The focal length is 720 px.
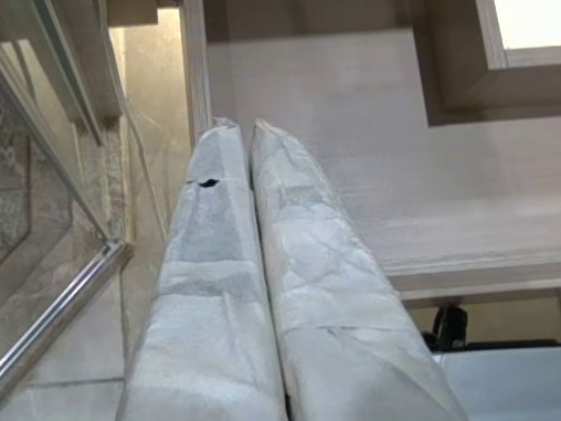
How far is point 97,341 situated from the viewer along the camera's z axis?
742mm

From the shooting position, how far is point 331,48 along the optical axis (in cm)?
63.4

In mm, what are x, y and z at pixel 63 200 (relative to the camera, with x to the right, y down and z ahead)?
(-243, -10, 753)

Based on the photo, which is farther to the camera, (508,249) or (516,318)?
(516,318)

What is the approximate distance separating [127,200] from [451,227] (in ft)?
1.13

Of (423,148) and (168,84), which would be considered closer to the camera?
(423,148)

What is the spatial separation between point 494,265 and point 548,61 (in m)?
0.16

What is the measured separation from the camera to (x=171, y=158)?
808 millimetres

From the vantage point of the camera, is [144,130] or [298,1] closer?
[298,1]

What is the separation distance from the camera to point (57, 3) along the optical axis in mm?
467

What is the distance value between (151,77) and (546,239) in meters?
0.46

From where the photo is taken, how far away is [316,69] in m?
0.63

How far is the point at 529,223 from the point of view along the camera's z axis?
637mm

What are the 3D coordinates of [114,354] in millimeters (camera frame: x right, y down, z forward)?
(-183, 154, 743)

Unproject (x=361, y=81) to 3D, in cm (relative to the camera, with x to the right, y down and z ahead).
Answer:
(6.5, -11.2, 63.2)

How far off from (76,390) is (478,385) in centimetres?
39.4

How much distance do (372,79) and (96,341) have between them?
0.39m

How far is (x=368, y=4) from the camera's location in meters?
0.65

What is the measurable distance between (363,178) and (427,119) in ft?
0.26

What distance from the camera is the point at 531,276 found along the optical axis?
1.875ft

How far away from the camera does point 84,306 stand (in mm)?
745
